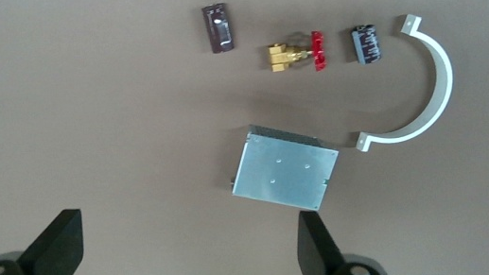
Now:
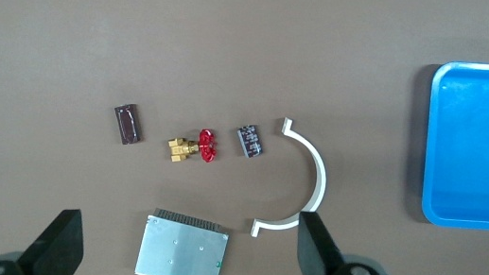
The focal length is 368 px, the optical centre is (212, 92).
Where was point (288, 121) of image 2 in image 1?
[417, 19]
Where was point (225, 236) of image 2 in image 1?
[335, 153]
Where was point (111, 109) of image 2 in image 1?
[195, 9]
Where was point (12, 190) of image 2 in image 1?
[83, 111]
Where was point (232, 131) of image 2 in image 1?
[342, 33]
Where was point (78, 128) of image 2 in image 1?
[154, 35]
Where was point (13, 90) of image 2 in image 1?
out of view
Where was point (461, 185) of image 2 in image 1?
out of view
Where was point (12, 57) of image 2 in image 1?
out of view
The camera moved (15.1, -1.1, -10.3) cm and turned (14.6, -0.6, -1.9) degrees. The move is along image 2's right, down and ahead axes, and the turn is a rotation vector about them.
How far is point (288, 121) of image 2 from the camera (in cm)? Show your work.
In image 1: (417, 19)
Lens distortion: small
With the camera's turn undone = (417, 19) rotated by (-14.6, 0.6, 1.9) degrees = (420, 120)
Disparity in x = 420 - 288 = 132 px
Pixels from centre = 420 - 212 = 208 px
Depth = (focal length · move right - pixels from centre · move ahead) / disparity = (368 · 15.1 - 208 · (-10.3)) / 132 = (5556.8 - (-2142.4)) / 132 = 7699.2 / 132 = 58.3 cm
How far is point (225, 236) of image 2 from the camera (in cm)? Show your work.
In image 1: (335, 153)
Lens distortion: small
With the camera's turn undone = (335, 153) rotated by (-14.6, 0.6, 1.9) degrees = (346, 261)
Disparity in x = 346 - 225 = 121 px
Pixels from centre = 346 - 212 = 134 px
Depth = (focal length · move right - pixels from centre · move ahead) / disparity = (368 · 15.1 - 134 · (-10.3)) / 121 = (5556.8 - (-1380.2)) / 121 = 6937 / 121 = 57.3 cm
